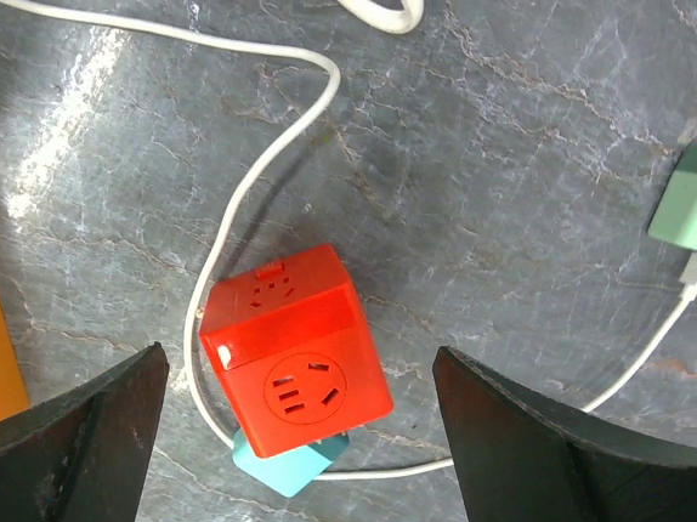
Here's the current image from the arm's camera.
With image rows numbered from the top starting at zero, is the row number of the teal plug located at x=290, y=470 smaller than that of the orange socket block located at x=288, y=342?
[A] no
[B] yes
[A] no

If y grows downward from the top of the photo, does the orange socket block located at x=288, y=342 have a bigger y than the teal plug?
[A] no
[B] yes
[A] no

